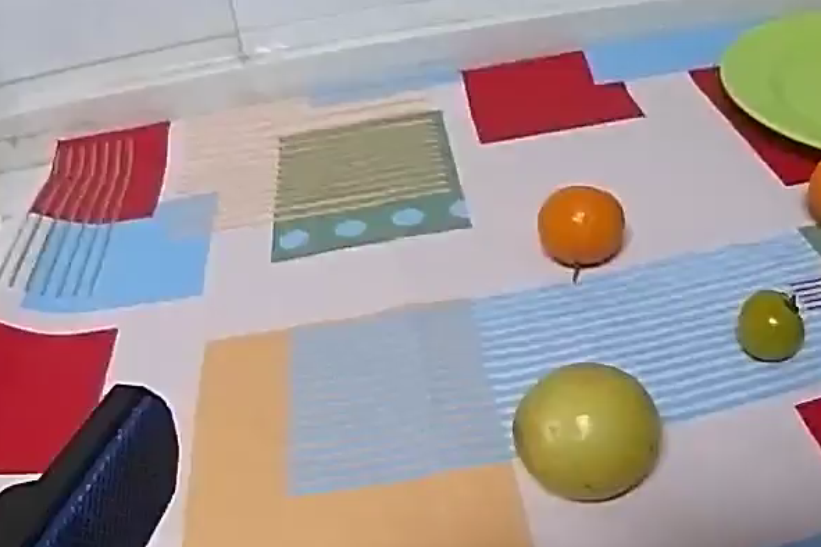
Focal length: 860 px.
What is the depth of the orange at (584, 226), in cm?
40.0
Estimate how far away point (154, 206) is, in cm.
48.4
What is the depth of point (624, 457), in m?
0.269
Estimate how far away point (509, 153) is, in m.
0.510
